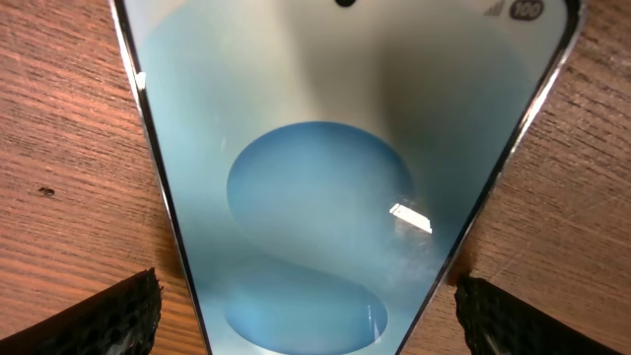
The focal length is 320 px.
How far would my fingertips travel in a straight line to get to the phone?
5.6 cm
